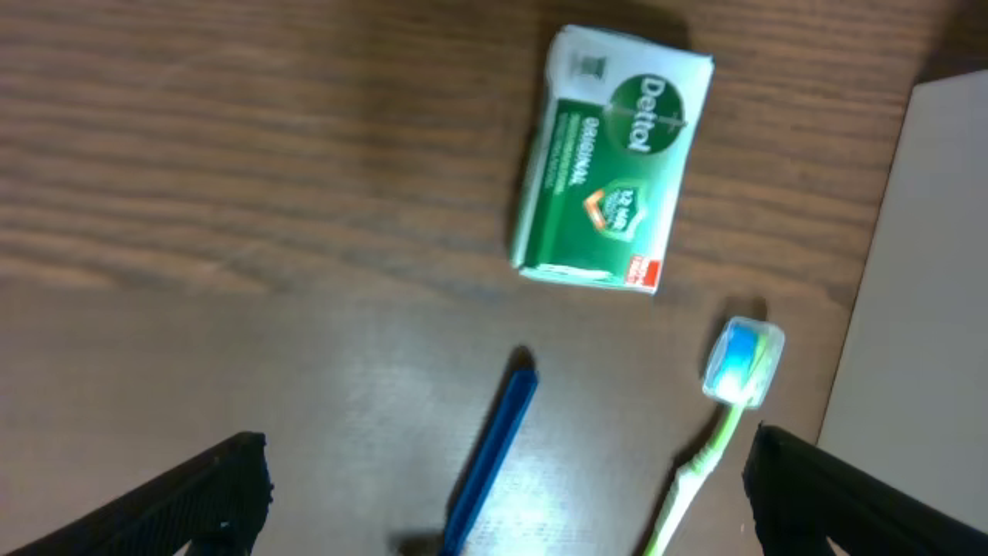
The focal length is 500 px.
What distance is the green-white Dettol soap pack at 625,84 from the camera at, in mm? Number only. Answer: 170
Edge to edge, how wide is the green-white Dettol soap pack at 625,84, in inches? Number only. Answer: 2.1
